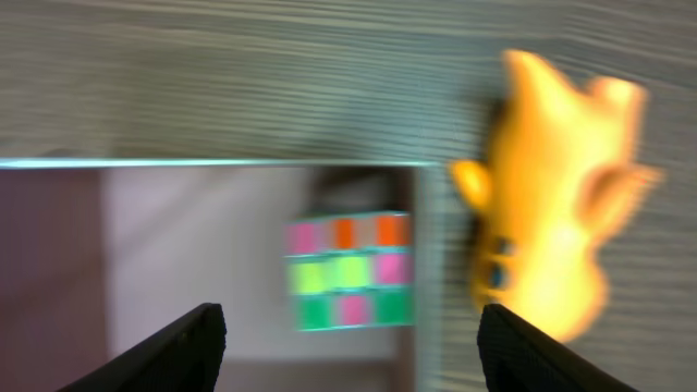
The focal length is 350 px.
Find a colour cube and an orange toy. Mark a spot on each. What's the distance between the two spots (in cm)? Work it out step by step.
Colour cube: pixel (350, 260), depth ≈ 17.0 cm
Orange toy: pixel (555, 191), depth ≈ 16.3 cm
Gap in the image plane ≈ 10.1 cm
Depth gap = 17.0 - 16.3 = 0.7 cm
Total distance = sqrt(gap in the image plane^2 + depth gap^2) = sqrt(10.1^2 + 0.7^2) = 10.1 cm
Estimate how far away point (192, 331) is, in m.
0.078
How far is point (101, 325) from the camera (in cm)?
22.4
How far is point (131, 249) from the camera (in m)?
0.229
